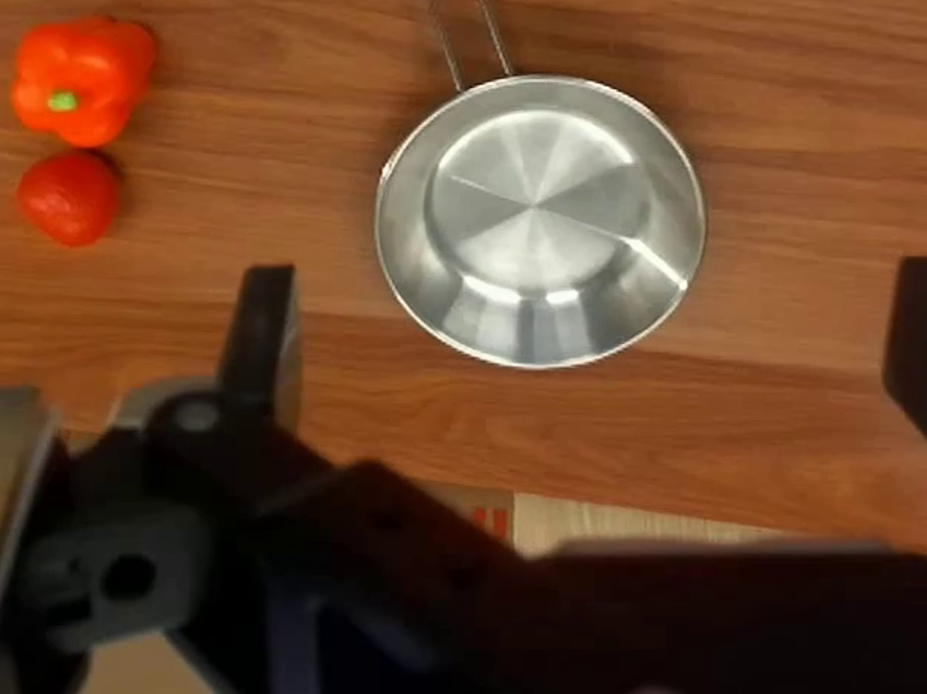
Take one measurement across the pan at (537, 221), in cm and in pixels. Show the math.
Actual span ≈ 11.9 cm
Edge pixels: (386, 280), (583, 79)
Span in pixels = sqrt((583 - 386)^2 + (280 - 79)^2) = 281 px
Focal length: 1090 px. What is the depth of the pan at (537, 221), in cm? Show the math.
Depth = focal length * actual span / span in pixels = 1090 * 11.9 / 281 = 46.2 cm
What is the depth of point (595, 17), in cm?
43.7
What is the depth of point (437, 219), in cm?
47.3
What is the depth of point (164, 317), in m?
0.520
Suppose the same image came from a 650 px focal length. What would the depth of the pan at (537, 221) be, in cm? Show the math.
Depth = focal length * actual span / span in pixels = 650 * 11.9 / 281 = 27.5 cm
